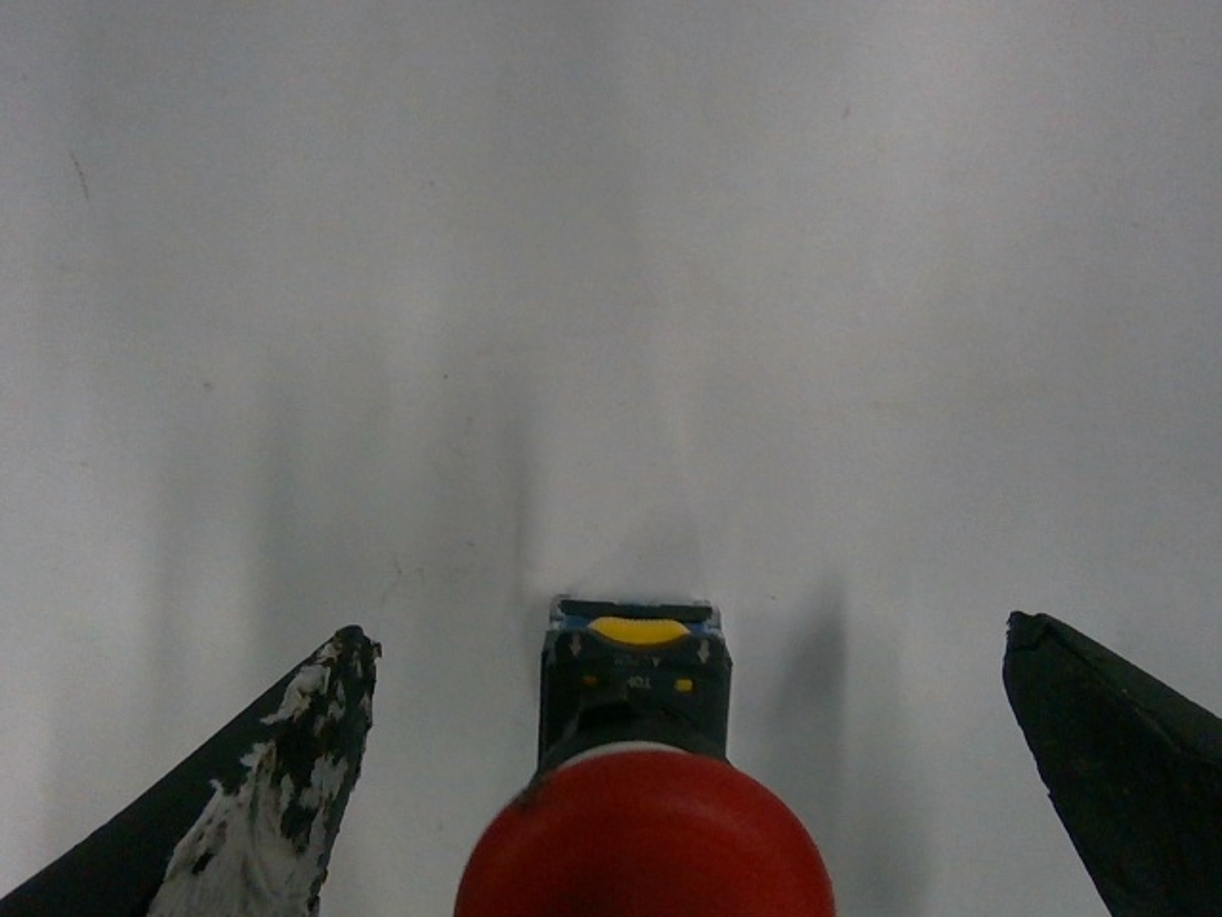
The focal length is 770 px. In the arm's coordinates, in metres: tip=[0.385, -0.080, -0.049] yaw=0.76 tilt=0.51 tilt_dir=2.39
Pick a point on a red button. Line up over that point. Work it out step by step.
Red button: pixel (642, 851)
Where the gripper would land: (688, 604)
Offset right in the image ≈ -0.007 m
Offset up in the image ≈ -0.011 m
Image right, in the arm's axes = (cos(yaw), sin(yaw)) = (cos(0.76), sin(0.76)) = (0.725, 0.689)
Image up, in the arm's axes = (-sin(yaw), cos(yaw)) = (-0.689, 0.725)
Move = offset right * image right + offset up * image up = -0.007 * (0.725, 0.689) + (-0.011) * (-0.689, 0.725) = (0.003, -0.013) m
Goal = tip + move = (0.385, -0.080) + (0.003, -0.013) = (0.388, -0.093) m
Length of the move = sqrt(0.003^2 + (-0.013)^2) = 0.013 m
Lined up before moving (within 0.02 m)? 0.013 < 0.02, so yes
